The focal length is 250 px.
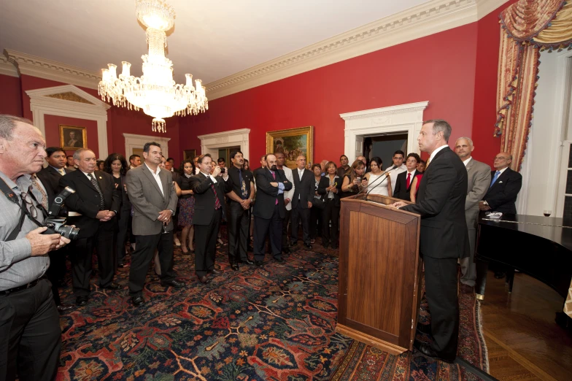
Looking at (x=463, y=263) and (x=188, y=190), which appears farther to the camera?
(x=188, y=190)

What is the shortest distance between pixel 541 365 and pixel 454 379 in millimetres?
847

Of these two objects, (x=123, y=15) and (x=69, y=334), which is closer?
(x=69, y=334)

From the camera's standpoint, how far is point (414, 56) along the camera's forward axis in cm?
491

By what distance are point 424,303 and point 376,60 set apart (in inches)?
190

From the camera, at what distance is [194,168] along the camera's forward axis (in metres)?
5.31

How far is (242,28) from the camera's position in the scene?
5434mm

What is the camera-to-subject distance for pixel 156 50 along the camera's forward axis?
4.41 m

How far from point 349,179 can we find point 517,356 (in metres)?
3.25

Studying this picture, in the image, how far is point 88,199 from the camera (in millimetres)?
2855

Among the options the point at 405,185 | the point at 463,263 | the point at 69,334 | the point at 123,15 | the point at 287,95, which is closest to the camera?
the point at 69,334

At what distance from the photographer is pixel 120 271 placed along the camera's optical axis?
381cm

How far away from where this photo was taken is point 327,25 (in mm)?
5301

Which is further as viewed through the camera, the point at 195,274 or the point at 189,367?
the point at 195,274

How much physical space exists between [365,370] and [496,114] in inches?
161

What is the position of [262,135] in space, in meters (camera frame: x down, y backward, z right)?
(-1.69, -7.66, -0.73)

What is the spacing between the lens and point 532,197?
3.62m

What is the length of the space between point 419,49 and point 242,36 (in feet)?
12.4

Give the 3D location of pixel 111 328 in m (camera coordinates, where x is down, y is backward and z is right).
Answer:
(1.33, -2.40, -1.68)

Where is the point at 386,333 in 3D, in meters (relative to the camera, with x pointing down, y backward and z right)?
(1.20, -2.08, 0.84)

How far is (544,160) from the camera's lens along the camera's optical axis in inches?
141

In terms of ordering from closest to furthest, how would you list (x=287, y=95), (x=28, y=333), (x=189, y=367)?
(x=28, y=333) < (x=189, y=367) < (x=287, y=95)

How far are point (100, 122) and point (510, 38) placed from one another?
1043 cm
